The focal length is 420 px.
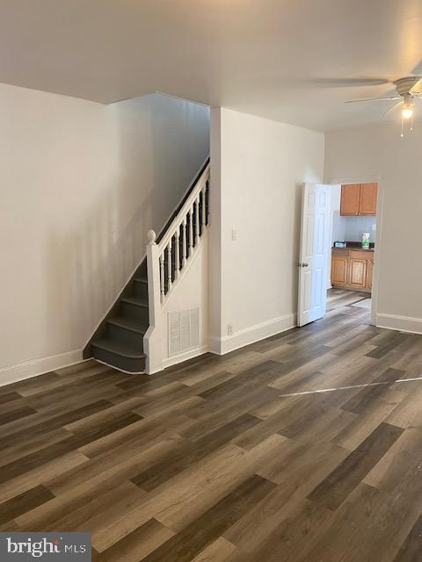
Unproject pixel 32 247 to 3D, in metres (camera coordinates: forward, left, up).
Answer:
(4.15, 1.76, 0.33)

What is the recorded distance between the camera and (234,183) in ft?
15.9

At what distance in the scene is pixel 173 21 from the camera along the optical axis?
2.47 metres

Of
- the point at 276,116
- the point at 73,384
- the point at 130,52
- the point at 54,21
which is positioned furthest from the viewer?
the point at 276,116

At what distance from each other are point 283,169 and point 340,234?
426 cm

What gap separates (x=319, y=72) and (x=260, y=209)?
2.08 metres

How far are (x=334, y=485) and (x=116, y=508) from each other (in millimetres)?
1317

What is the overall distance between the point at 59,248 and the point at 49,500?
260cm

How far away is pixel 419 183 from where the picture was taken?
18.2 feet

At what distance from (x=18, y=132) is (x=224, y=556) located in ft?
12.5

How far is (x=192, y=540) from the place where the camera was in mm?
2139

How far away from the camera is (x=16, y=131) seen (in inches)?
154

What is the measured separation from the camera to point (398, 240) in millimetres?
5809

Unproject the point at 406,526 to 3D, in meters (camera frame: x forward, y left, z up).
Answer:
(2.25, -1.05, -1.32)

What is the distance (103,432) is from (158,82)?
9.71 feet

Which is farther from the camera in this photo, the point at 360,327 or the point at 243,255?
the point at 360,327

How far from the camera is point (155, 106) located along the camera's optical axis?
208 inches

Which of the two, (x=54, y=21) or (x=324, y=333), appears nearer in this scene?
(x=54, y=21)

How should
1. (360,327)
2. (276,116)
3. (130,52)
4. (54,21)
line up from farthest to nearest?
(360,327), (276,116), (130,52), (54,21)

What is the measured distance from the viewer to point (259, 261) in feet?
17.8

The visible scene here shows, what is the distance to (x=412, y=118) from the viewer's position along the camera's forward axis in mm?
5242

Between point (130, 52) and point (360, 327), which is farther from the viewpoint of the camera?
point (360, 327)

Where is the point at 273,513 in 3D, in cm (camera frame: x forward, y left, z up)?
(234, -35, -130)
